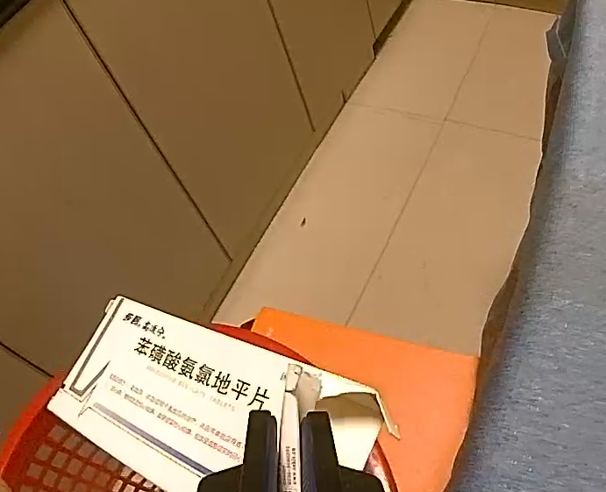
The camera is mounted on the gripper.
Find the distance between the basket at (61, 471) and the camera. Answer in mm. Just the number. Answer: 258
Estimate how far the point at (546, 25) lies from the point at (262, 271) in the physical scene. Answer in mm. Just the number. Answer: 1124
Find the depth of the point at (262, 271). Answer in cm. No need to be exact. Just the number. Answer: 117
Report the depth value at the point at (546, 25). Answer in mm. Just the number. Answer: 1409
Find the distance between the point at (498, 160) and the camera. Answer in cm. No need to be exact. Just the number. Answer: 118
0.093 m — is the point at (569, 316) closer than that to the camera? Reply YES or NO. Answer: NO.
